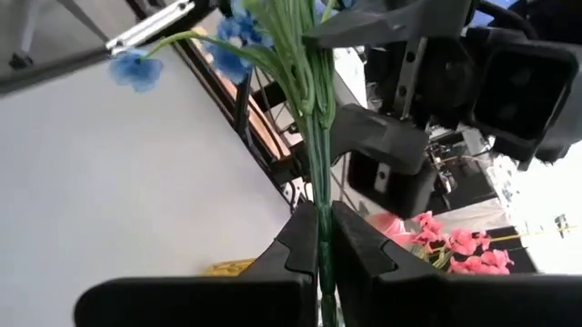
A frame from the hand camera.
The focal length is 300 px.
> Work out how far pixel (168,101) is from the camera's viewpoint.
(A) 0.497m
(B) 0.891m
(A) 0.497m
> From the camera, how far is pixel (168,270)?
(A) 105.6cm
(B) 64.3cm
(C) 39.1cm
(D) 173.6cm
(C) 39.1cm
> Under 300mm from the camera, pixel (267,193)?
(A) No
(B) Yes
(A) No
